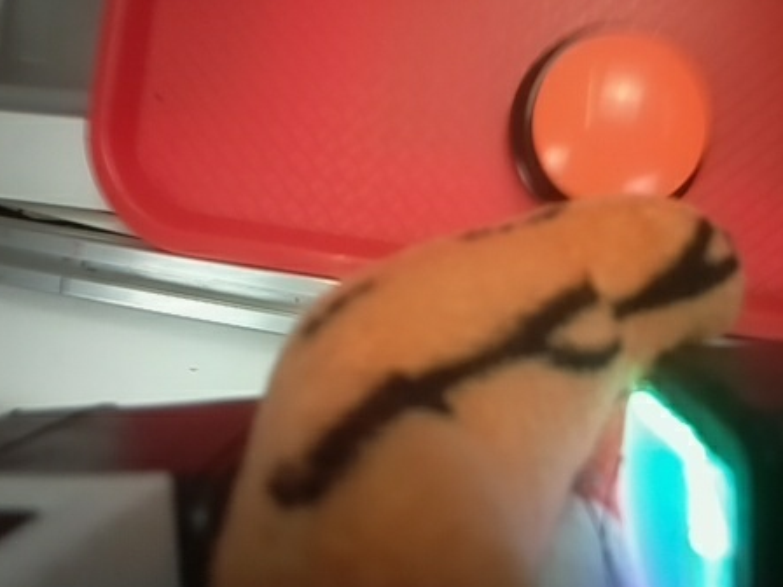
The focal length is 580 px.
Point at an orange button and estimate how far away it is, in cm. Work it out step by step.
Pixel: (617, 112)
Edge pixels: (526, 116), (708, 112)
Apparent span = √((708 − 526)² + (116 − 112)²) = 182 px
True span ≈ 7.0 cm
Depth = focal length × true span / apparent span = 580 × 7.0 / 182 = 22.3 cm
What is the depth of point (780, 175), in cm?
25.4
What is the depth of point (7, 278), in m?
0.27
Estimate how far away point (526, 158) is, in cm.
23.5
